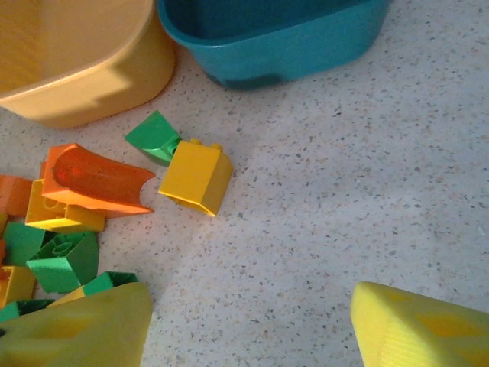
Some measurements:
- Which is it in the photo: is the teal tray seen at (267, 37) to the left or to the right of the orange arch?
= right
- Measured from the camera's view, what's the offset of the green brick seen at (155, 138) from the teal tray seen at (267, 37) in left/right, up/down and forward/back? Measure in cm.
= left by 7.6, down by 5.5 and forward by 3.0
- To close up the space between the gripper and the yellow brick seen at (195, 178), which way should the gripper move sideways?
= left
- Where is the teal tray seen at (267, 37) vertically in the frame compared to the yellow brick seen at (195, 178), up or down?
= up
- Would moving the gripper ahead by 7 cm carry its fingertips past the orange arch?
= No.
- Which vertical direction in the image is the teal tray seen at (267, 37) from the orange arch? Answer up or down.
= up
